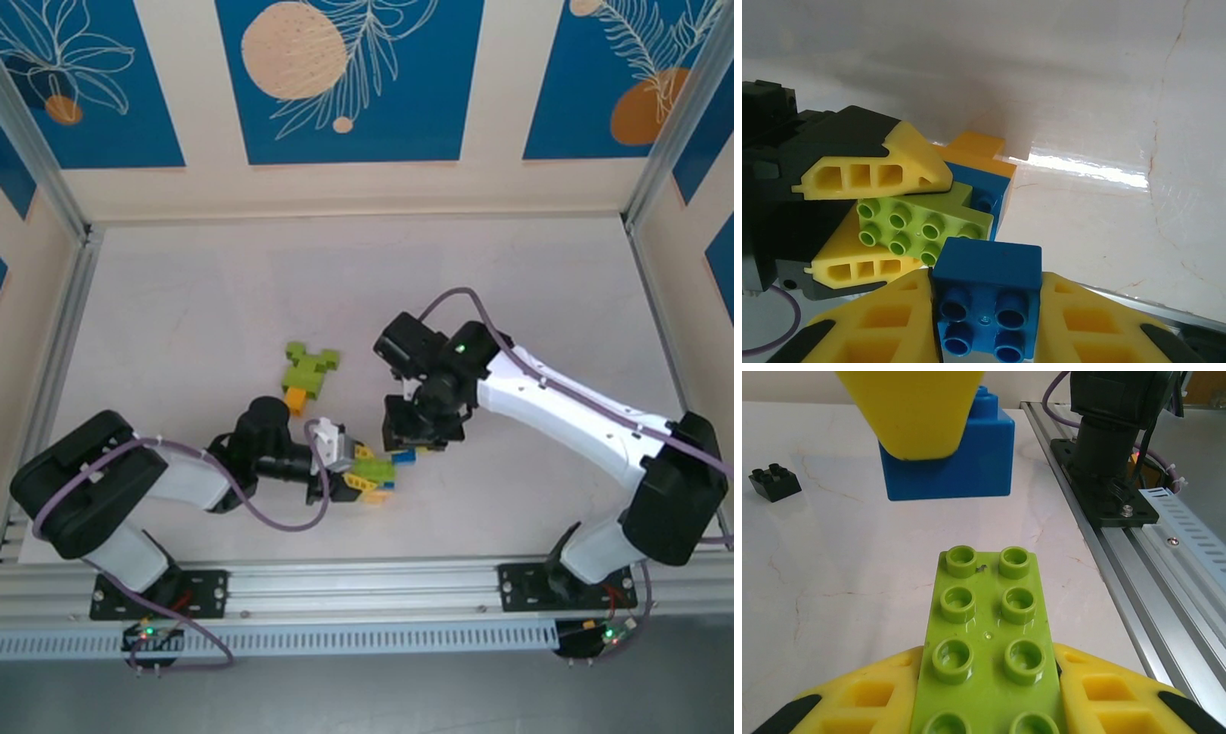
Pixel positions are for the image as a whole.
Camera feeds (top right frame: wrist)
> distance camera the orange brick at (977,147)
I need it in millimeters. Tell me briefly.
196 mm.
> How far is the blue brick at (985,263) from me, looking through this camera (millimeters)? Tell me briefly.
Roughly 88 mm.
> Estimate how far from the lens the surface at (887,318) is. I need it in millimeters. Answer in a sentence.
It's roughly 72 mm from the lens.
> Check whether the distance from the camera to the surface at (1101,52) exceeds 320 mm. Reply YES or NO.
NO
